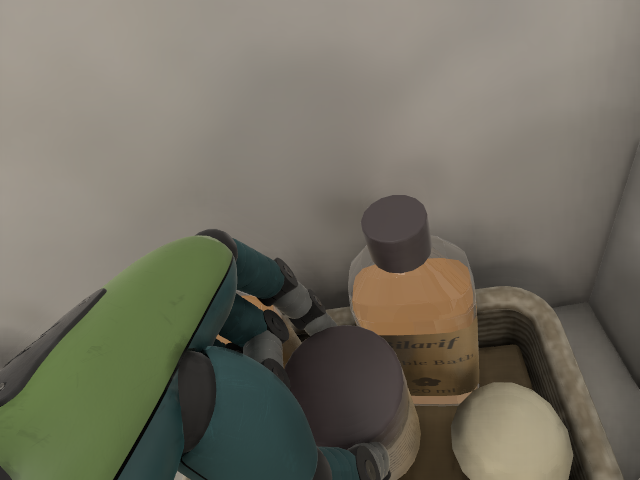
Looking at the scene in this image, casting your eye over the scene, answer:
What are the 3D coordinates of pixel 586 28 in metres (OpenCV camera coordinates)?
(0.118, -0.094, 0.186)

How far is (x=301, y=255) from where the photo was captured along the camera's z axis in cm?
28.7

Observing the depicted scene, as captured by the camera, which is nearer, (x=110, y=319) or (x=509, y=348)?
(x=110, y=319)

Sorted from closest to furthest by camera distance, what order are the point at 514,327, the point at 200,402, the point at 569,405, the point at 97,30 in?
the point at 200,402 → the point at 97,30 → the point at 569,405 → the point at 514,327

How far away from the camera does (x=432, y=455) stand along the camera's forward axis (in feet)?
0.84

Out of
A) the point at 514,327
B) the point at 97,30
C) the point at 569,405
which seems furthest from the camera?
the point at 514,327

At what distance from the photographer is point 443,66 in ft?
0.64

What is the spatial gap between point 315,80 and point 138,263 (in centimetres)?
12.3

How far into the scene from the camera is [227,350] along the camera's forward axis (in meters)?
0.10

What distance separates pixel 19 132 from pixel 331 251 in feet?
0.61

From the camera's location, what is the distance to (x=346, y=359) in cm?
18.5

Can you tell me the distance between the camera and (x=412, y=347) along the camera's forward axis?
213 millimetres

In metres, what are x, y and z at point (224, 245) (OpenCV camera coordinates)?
(-0.031, 0.002, 0.136)

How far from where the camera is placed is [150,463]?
74 millimetres

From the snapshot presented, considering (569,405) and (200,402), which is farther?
(569,405)

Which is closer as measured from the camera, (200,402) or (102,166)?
(200,402)

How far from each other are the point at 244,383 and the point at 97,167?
0.18m

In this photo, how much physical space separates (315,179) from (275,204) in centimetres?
3.0

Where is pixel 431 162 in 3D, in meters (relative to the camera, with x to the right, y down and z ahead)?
(0.063, -0.044, 0.236)

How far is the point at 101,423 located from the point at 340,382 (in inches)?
4.77

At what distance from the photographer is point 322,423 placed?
170 millimetres

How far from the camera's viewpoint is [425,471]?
25.3cm
